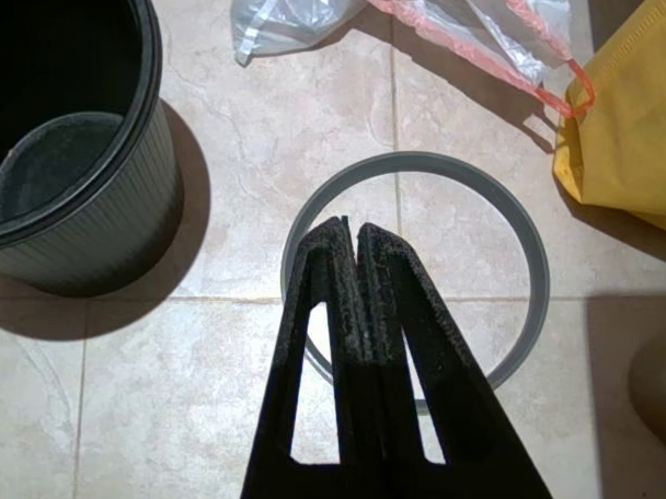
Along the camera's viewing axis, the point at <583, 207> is 27.5 inches out.
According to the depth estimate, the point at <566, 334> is 26.4 inches from the camera.
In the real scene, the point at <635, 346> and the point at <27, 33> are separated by 24.2 inches, point to point.
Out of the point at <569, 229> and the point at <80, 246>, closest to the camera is the point at <80, 246>.
